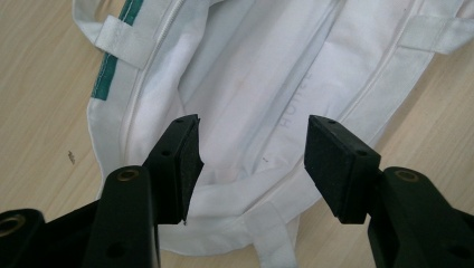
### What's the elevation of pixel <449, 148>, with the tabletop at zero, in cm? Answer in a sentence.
Its height is 0.0 cm.

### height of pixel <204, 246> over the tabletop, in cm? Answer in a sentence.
Its height is 6.1 cm.

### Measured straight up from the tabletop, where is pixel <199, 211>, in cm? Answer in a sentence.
It's 4.3 cm up.

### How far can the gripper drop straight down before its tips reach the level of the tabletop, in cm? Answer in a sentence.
I'd estimate 11.6 cm.

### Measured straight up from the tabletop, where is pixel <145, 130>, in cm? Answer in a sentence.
Its height is 5.9 cm.

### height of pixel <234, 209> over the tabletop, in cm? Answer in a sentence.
It's 4.0 cm up.

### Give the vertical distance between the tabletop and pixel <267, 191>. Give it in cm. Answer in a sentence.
Its height is 3.7 cm.

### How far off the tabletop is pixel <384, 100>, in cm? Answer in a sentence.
It's 3.6 cm up.

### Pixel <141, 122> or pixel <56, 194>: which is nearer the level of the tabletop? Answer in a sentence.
It's pixel <56, 194>.

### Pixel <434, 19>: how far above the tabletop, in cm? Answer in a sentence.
Its height is 4.5 cm.

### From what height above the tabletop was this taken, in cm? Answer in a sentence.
It's 22.7 cm up.

